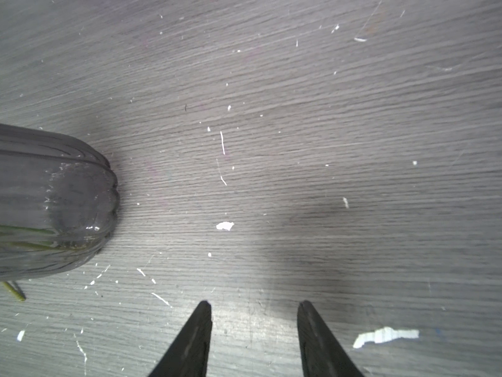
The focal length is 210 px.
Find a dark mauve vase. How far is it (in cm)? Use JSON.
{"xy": [44, 195], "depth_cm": 13.0}
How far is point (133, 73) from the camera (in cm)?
18.7
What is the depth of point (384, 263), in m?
0.12
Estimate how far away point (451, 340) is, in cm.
10.8
